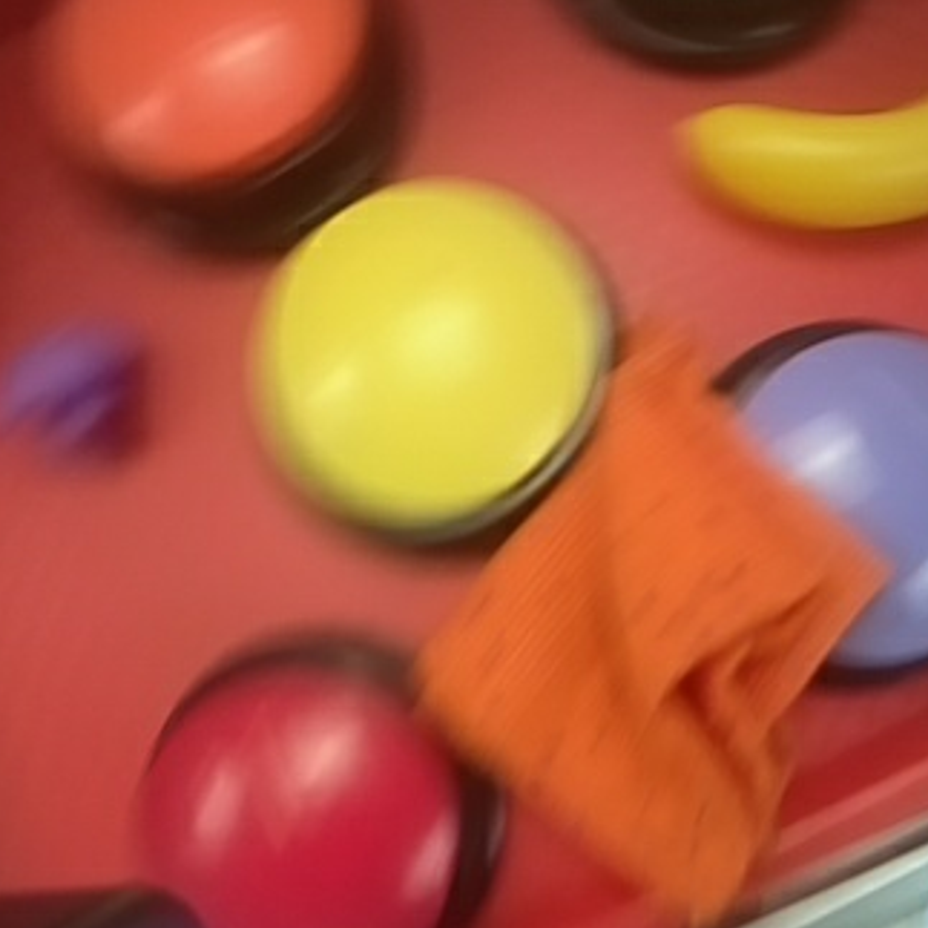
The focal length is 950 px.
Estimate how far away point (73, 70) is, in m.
0.208
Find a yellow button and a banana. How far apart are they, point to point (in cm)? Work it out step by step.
Yellow button: pixel (435, 331), depth ≈ 20.2 cm
Banana: pixel (794, 168), depth ≈ 22.0 cm
Gap in the image plane ≈ 9.3 cm
Depth gap = 22.0 − 20.2 = 1.8 cm
Straight-line distance = √(gap in the image plane² + depth gap²) = √(9.3² + 1.8²) = 9.5 cm
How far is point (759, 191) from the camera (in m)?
0.225
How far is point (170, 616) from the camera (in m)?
0.235
